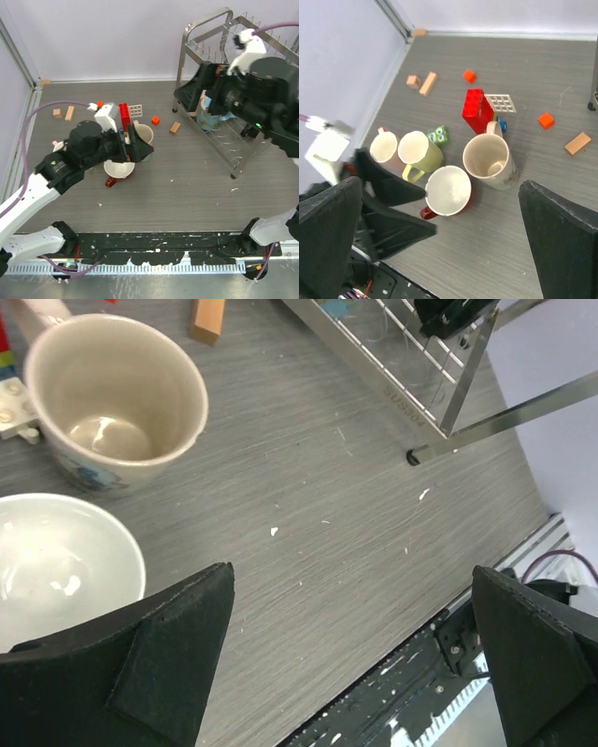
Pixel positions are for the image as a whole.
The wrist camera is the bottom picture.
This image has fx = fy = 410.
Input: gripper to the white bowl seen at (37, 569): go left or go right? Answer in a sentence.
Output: In the photo, the white bowl seen at (37, 569) is found to the left of the gripper.
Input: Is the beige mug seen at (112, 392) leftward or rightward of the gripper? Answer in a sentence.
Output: Measured against the claw, the beige mug seen at (112, 392) lies left.
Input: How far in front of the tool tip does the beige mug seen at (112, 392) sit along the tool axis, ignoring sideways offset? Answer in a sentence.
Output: Along where the gripper points, the separation between its tips and the beige mug seen at (112, 392) is 7.5 in.
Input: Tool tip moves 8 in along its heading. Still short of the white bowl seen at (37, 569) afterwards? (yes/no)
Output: no
